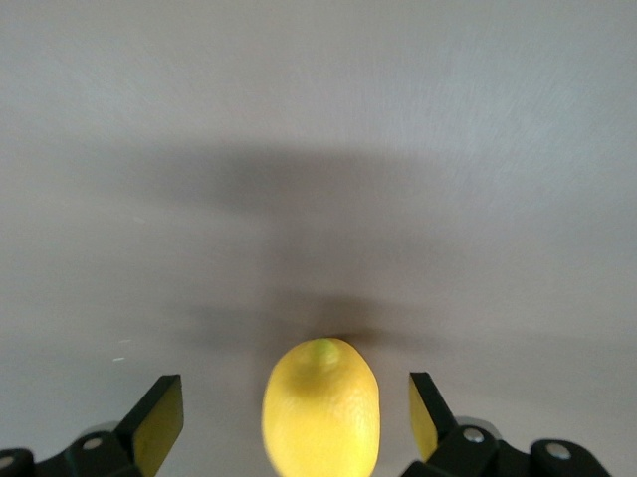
Input: Which is closer to where the photo was taken from, the spot at (x=31, y=240) or the lemon seen at (x=320, y=407)?
Output: The lemon seen at (x=320, y=407).
Input: Could you check if the spot at (x=388, y=44) is closer to the camera than 10 cm? Reply YES or NO.
Output: NO.
Input: Estimate the camera's range to the spot at (x=111, y=52).
Output: 20.9 cm.
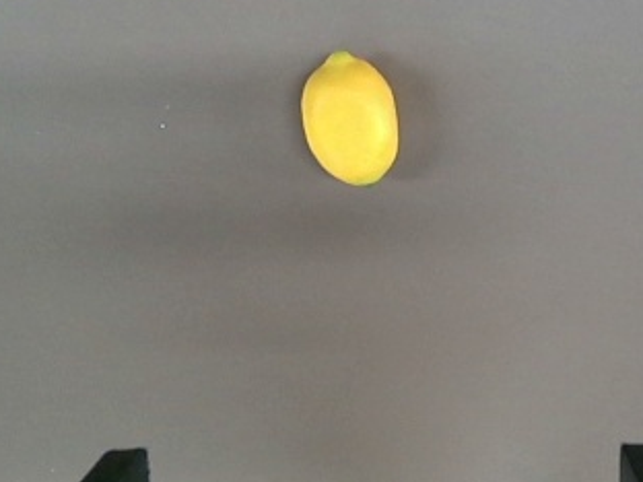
Input: Which is closer to where the photo was taken from, the spot at (x=215, y=143) or the lemon seen at (x=351, y=116)?
Output: The lemon seen at (x=351, y=116).
Input: Could you check if the spot at (x=83, y=101) is closer to the camera than 30 cm? Reply YES or NO.
Output: NO.
Input: Estimate the camera's range to the spot at (x=9, y=239).
Output: 65.0 cm.
